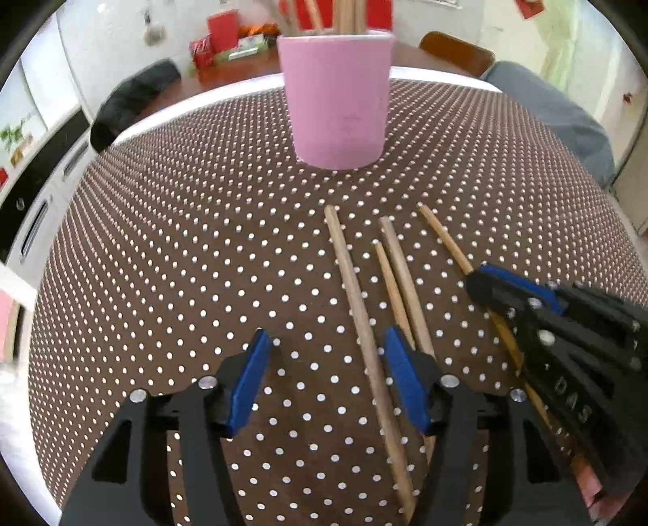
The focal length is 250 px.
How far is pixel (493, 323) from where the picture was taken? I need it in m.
Its depth is about 0.127 metres.
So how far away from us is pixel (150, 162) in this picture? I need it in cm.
Pixel (150, 162) sits about 23.4 centimetres away.
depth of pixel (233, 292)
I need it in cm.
Approximately 14.6 centimetres.
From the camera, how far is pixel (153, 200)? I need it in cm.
I'd say 19.6 centimetres.
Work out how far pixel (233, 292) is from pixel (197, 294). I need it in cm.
Looks like 2.6 centimetres.
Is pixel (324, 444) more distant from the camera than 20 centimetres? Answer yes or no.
No.
